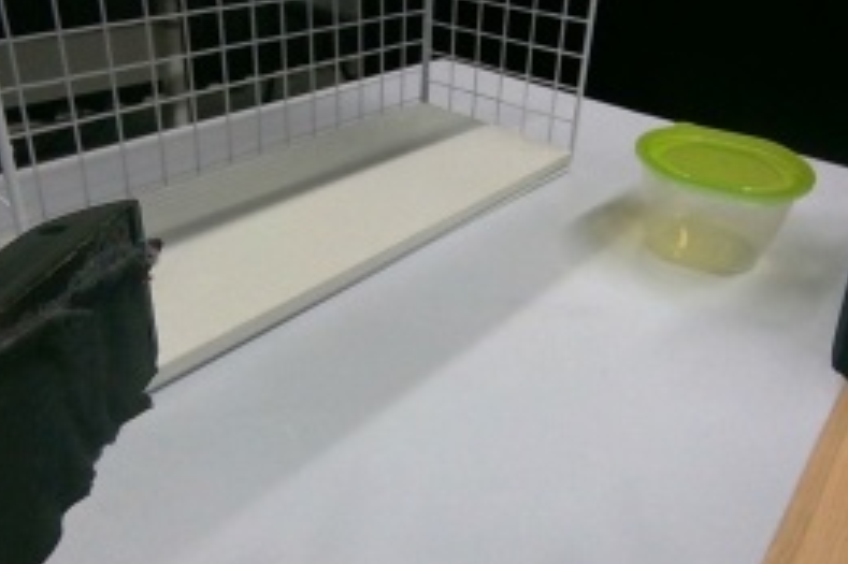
The real-world width of the plastic container is close to 8.1 cm.
The plastic container appears at a camera distance of 38.7 cm.
